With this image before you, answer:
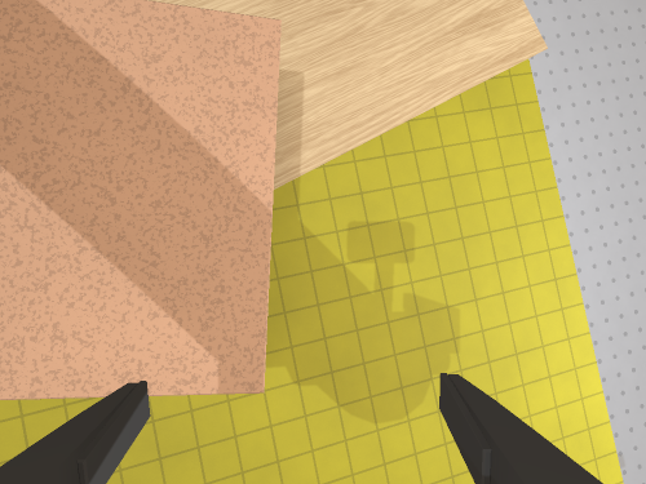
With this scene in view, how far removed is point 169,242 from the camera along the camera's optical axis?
24.2 cm

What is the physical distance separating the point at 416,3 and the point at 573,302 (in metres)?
0.32

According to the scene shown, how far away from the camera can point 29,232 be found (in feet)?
0.74

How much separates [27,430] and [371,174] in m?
0.33

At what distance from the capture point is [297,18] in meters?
0.36

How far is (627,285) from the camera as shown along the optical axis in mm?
1246

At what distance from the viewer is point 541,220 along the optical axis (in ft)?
1.31

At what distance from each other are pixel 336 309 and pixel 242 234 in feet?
0.45

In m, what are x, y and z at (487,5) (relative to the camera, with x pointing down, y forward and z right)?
(-0.230, 0.394, 0.160)

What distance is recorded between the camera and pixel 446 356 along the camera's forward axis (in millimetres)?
375

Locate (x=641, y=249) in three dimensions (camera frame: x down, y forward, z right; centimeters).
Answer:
(2.0, 126.1, 96.0)

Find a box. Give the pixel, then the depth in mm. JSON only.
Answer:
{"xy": [84, 192], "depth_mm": 233}

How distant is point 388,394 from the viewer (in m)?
0.36

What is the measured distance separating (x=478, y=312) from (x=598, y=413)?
15.7cm

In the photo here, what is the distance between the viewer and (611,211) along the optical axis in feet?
4.08
